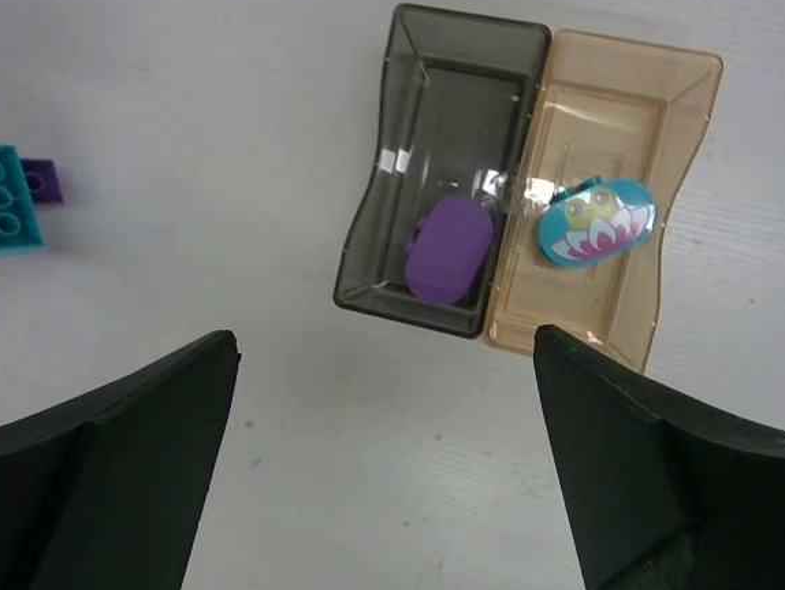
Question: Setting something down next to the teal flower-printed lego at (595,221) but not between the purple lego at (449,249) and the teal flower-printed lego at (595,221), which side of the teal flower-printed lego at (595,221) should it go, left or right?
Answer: Right

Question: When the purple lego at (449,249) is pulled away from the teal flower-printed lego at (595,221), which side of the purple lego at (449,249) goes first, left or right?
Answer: Left

